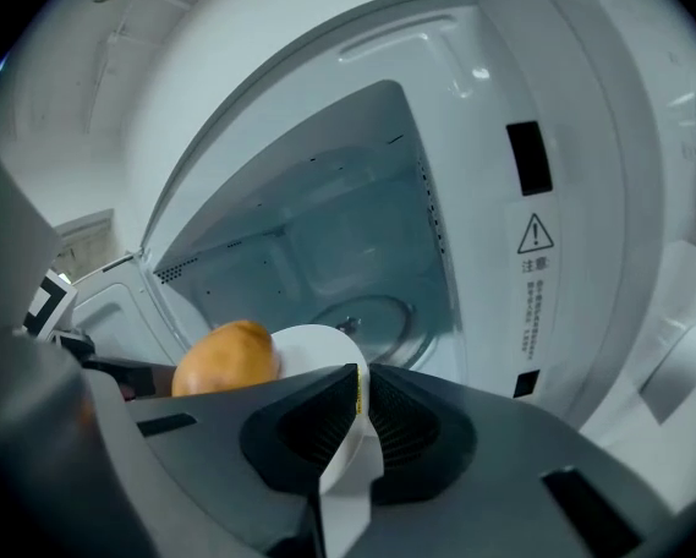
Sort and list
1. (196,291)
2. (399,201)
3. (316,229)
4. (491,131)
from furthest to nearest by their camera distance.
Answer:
(316,229), (399,201), (196,291), (491,131)

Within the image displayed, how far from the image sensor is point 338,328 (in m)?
0.27

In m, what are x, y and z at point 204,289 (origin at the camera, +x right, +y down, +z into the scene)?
(-0.199, 0.016, 0.227)

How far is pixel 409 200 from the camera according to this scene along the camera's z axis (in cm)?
26.6

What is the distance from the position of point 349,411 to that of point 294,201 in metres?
0.28

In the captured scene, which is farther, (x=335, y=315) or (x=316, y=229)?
(x=316, y=229)

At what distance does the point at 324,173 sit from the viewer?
7.83 inches

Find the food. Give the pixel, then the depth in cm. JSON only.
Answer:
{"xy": [224, 359], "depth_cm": 11.5}

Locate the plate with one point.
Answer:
(318, 354)

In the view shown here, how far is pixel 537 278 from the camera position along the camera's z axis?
0.04 metres

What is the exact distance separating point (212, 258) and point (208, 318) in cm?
8.5

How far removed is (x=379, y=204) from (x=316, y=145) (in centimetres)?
23.7

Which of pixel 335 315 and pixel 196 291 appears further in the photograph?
pixel 335 315

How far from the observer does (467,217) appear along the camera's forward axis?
4.9cm

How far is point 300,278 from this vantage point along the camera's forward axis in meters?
0.41

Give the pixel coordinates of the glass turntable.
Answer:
(383, 319)

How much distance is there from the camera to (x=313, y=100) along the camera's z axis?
0.05 meters

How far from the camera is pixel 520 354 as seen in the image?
0.06 metres

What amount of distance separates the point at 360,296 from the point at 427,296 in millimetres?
126

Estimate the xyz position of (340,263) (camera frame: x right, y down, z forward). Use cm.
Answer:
(-1.5, -3.1, 37.5)
